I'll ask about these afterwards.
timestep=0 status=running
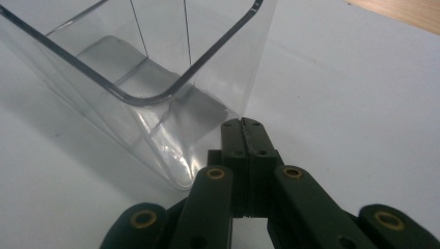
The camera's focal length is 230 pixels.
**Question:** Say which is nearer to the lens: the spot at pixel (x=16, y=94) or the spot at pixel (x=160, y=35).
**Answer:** spot at pixel (x=16, y=94)

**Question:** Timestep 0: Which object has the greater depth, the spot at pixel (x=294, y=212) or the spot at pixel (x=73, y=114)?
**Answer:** spot at pixel (x=73, y=114)

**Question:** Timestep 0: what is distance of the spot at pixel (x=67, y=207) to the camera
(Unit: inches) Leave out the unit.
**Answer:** 4.6

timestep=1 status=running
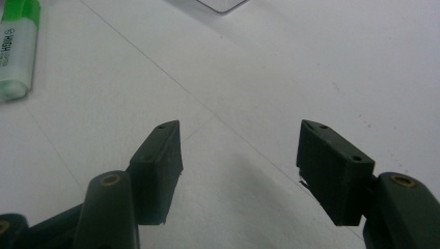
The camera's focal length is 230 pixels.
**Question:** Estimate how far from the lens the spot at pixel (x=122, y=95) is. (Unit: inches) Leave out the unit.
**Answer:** 6.7

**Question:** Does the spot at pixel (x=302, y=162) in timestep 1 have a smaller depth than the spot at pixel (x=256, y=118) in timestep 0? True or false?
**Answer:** True

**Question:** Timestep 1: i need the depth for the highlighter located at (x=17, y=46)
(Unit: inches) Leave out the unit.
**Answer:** 6.8

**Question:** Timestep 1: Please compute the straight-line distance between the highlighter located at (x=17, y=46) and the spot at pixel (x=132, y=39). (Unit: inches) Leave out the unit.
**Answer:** 3.3

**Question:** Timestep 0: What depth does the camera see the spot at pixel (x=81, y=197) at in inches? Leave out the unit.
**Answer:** 4.7

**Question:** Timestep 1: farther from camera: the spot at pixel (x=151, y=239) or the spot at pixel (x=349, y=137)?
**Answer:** spot at pixel (x=349, y=137)

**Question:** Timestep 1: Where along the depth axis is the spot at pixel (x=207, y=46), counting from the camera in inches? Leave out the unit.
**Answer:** 7.7

